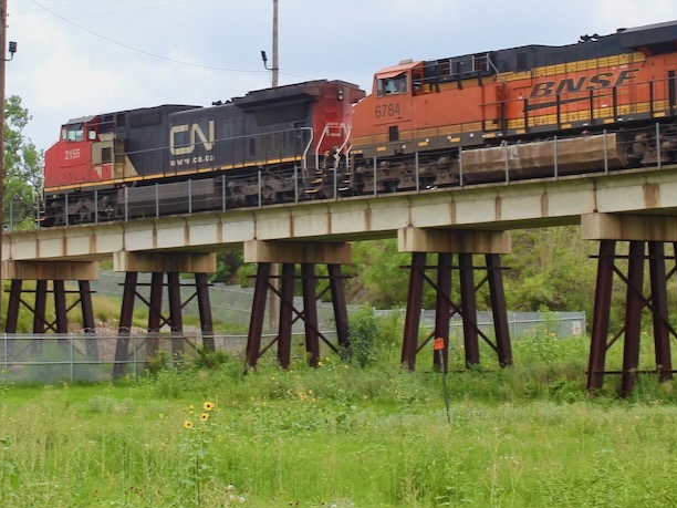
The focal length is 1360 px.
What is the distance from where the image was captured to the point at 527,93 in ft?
110

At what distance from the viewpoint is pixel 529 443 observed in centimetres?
2154

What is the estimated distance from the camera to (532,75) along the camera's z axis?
33662 mm

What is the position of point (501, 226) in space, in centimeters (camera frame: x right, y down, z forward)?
(421, -72, 3535)

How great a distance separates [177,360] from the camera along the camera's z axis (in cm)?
4312

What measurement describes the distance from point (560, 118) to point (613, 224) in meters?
3.20

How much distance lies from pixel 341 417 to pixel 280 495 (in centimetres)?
873

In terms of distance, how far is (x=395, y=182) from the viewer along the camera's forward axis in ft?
120

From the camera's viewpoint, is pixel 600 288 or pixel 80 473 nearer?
pixel 80 473

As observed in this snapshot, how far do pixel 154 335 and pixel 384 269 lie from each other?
29.3 metres

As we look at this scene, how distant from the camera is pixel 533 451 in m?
20.9

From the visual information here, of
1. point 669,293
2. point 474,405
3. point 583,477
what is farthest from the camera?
point 669,293

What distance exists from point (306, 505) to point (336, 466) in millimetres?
2879

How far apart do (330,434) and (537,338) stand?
1023 inches

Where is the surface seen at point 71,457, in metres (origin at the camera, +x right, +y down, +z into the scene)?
(-3.83, 2.92, 19.55)

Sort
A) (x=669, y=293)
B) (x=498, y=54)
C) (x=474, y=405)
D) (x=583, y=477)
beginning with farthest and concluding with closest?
(x=669, y=293), (x=498, y=54), (x=474, y=405), (x=583, y=477)

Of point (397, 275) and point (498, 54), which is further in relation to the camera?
point (397, 275)

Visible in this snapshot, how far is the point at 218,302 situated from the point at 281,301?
32592 mm

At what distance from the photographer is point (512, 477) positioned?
17323 mm

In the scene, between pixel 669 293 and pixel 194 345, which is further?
pixel 669 293

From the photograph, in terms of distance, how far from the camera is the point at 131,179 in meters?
46.2

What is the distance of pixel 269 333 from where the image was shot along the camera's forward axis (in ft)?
170

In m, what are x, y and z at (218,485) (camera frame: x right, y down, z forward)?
(-1.38, 2.65, 15.69)
